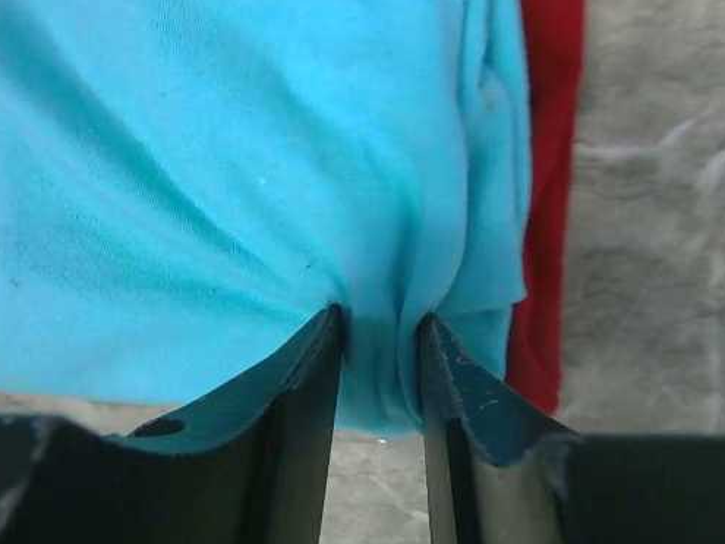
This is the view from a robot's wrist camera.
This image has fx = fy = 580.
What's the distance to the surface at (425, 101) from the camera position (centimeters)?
Roughly 14.6 cm
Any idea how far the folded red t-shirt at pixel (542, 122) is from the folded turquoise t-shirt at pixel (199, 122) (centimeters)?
Roughly 9.7 cm
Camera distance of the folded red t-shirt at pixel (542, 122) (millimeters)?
Roughly 162 mm
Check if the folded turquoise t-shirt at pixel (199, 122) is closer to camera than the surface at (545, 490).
No
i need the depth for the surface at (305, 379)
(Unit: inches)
Roughly 3.9 in
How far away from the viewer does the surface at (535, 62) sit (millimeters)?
Roughly 160 mm
